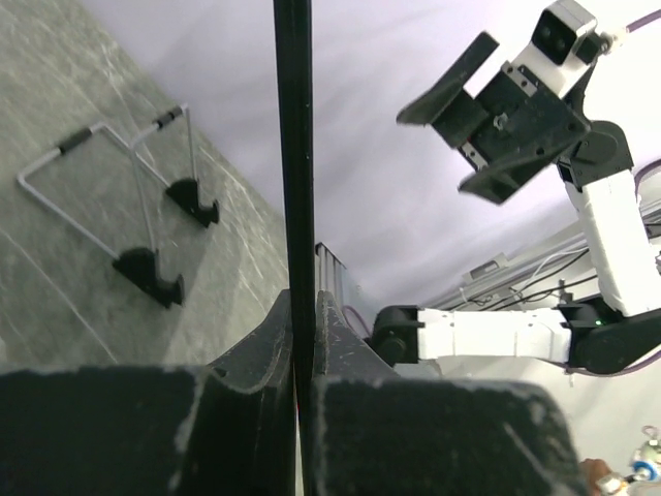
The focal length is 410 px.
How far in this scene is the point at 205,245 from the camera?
514 millimetres

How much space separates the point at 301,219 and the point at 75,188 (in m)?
0.387

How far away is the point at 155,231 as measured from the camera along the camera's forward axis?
17.67 inches

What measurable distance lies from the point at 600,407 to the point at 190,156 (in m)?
1.518

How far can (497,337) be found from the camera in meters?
0.538

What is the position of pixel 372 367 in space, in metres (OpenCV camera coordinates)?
(0.009, 0.023, 0.081)

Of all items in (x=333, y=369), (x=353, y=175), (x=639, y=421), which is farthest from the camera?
(x=639, y=421)

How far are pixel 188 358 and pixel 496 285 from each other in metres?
0.696

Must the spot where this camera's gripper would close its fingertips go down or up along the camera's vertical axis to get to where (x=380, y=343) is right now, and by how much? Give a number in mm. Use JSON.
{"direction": "down", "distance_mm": 113}

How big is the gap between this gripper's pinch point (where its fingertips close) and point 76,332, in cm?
26.1

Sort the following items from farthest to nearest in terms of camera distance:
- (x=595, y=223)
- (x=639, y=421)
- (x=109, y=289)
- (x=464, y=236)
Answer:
(x=639, y=421), (x=464, y=236), (x=595, y=223), (x=109, y=289)

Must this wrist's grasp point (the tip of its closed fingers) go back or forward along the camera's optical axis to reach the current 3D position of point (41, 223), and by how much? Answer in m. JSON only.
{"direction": "forward", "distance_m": 0.188}

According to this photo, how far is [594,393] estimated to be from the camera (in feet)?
4.302

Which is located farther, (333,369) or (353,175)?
(353,175)

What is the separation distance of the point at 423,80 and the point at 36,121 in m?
0.540

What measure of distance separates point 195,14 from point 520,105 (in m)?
0.472

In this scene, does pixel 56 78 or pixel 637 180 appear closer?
pixel 56 78

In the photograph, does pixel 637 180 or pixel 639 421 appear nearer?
pixel 637 180

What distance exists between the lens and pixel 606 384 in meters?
1.285

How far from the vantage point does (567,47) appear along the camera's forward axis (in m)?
0.352

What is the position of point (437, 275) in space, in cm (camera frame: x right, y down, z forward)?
(24.8, 5.7, 92.6)

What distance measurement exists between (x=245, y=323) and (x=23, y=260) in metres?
0.250

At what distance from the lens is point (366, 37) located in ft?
2.025

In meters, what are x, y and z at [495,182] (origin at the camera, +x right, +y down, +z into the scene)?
(0.153, -0.063, 0.370)

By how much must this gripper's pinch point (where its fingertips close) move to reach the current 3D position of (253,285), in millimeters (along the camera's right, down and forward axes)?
(-99, 31, 413)

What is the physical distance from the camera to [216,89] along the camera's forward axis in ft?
2.105

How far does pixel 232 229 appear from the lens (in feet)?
1.928
